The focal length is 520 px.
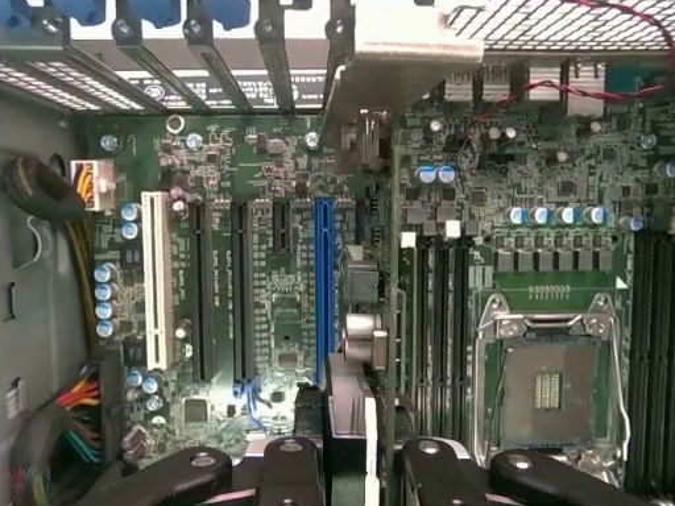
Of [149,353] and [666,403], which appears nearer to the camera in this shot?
[149,353]

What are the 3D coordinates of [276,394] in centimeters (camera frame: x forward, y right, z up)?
(26.6, -3.1, -7.2)

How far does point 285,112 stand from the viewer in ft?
0.831

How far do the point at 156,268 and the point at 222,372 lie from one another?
0.063m

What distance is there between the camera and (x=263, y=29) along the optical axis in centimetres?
14.7

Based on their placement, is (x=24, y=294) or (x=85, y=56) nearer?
(x=85, y=56)

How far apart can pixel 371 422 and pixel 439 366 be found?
0.154m

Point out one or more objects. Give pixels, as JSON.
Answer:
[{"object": "gpu", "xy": [415, 37]}]

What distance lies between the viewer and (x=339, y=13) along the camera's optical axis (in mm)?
146

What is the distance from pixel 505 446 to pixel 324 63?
0.212 m

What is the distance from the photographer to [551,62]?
0.756 feet

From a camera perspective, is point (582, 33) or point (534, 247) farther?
point (534, 247)

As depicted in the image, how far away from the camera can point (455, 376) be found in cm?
26.8

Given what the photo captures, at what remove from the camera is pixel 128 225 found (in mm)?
249

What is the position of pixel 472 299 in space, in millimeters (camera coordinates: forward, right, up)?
(268, 69, -24)

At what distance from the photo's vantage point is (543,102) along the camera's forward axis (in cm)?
23.7

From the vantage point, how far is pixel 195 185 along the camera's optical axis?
25.5 cm

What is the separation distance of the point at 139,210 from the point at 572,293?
223mm
